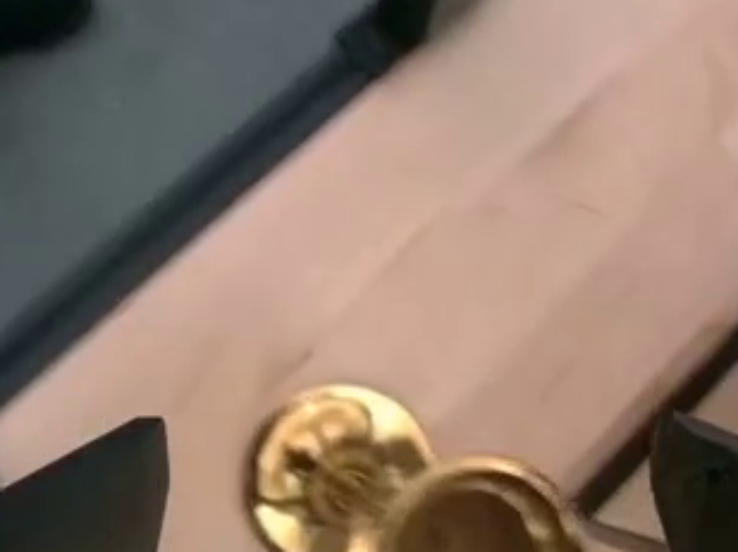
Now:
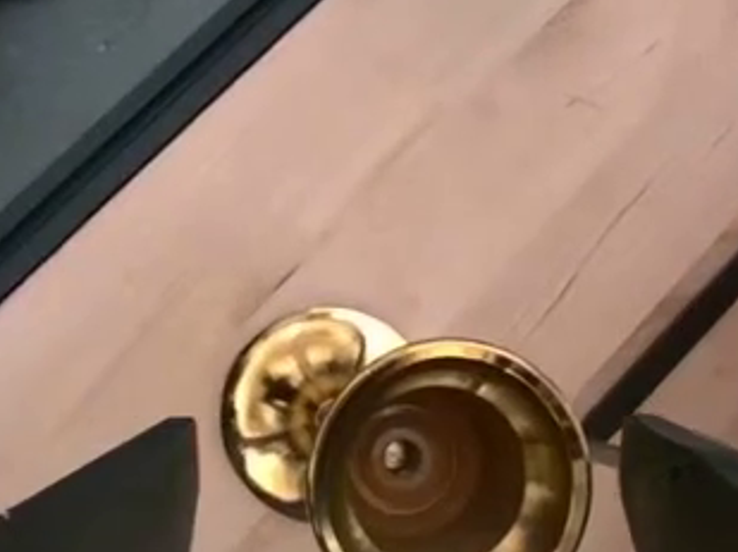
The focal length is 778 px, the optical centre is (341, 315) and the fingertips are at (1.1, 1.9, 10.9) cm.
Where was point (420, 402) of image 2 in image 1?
[456, 501]
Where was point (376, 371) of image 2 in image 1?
[431, 483]
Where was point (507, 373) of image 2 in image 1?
[530, 486]
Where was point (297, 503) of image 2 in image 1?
out of view
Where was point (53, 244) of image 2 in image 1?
[93, 318]
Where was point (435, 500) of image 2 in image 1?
out of view
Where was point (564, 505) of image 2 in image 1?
out of view
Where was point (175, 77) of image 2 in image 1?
[214, 173]
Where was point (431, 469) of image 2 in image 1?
out of view
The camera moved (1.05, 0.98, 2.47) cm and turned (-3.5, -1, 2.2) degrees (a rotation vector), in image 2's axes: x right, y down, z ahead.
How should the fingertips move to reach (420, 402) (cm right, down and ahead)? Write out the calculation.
Match in image 1: (456, 501)
Lens distortion: small
Without the rotation = (456, 501) rotated by (3.5, 1, -2.2) degrees = (474, 447)
Parallax in x = 474 - 420 = 54 px
Pixels from centre = 474 - 341 = 133 px
Depth = (focal length * move right - pixels from centre * move ahead) / parallax = (778 * 1.05 - 133 * 2.47) / 54 = (816.9 - 328.51) / 54 = 488.39 / 54 = 9.0 cm
Right of the camera = (x - centre x) * depth / focal length = (420 - 341) * 9.0 / 778 = 0.9 cm
Down from the camera = (y - centre y) * depth / focal length = (402 - 315) * 9.0 / 778 = 1.0 cm
From the fingertips = (right, down, depth) - fingertips = (0.9, 1.0, 9.0) - (1.1, 1.9, 10.9) = (-0.2, -0.9, -1.9) cm
Would closing now pinch that exact spot? maybe
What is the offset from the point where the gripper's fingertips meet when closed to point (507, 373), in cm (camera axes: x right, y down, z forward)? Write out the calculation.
Match in image 1: (530, 486)
Lens distortion: small
Without the rotation = (530, 486) rotated by (3.5, 1, -2.2) degrees = (548, 430)
Parallax in y = 430 - 373 = 57 px
Pixels from centre = 430 - 315 = 115 px
Depth = (focal length * move down - pixels from centre * move ahead) / parallax = (778 * 0.98 - 115 * 2.47) / 57 = (762.44 - 284.05) / 57 = 478.39 / 57 = 8.4 cm
Right of the camera = (x - centre x) * depth / focal length = (507 - 341) * 8.4 / 778 = 1.8 cm
Down from the camera = (y - centre y) * depth / focal length = (373 - 315) * 8.4 / 778 = 0.6 cm
From the fingertips = (right, down, depth) - fingertips = (1.8, 0.6, 8.4) - (1.1, 1.9, 10.9) = (0.7, -1.3, -2.5) cm
Would closing now pinch that exact spot? no
